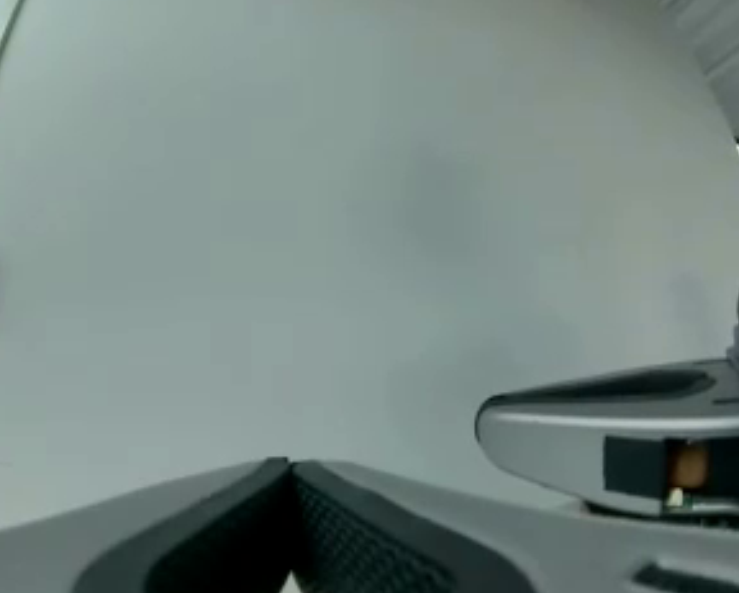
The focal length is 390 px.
[INFO] the point at column 396, row 355 distance to camera: 48 cm
[INFO] depth of the point at column 196, row 68: 48 cm
[INFO] depth to the point at column 85, row 460: 34 cm
[INFO] the point at column 221, row 252 / the point at column 196, row 68 distance: 30 cm
[INFO] the point at column 44, row 335 → the point at column 396, row 355 length: 42 cm
[INFO] the point at column 44, row 335 observed depth: 35 cm
